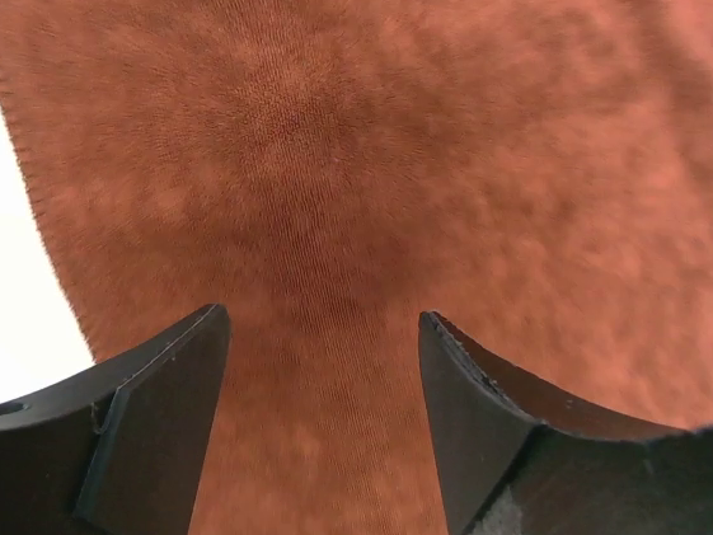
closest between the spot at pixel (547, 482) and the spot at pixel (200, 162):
The spot at pixel (547, 482).
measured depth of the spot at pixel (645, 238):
21.8cm.
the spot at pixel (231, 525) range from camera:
21.4cm.
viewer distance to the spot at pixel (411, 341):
20.8cm.
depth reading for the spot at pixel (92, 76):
15.9cm.
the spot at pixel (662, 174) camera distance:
21.2cm.
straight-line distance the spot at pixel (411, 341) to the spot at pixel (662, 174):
12.7cm.
